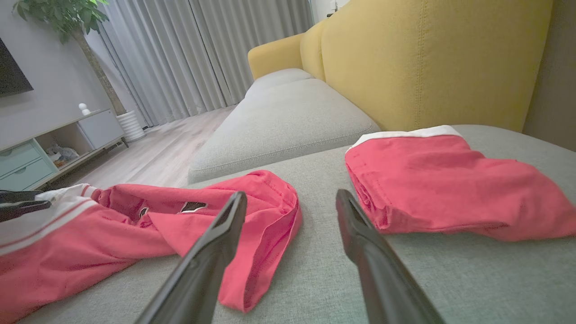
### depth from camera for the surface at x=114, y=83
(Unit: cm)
around 294.4 cm

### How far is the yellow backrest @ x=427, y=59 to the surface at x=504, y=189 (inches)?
around 15.6 in

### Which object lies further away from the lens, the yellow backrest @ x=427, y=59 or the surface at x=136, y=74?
the surface at x=136, y=74

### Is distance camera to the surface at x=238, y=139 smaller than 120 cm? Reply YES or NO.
YES

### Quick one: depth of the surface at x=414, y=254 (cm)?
around 18.2 cm

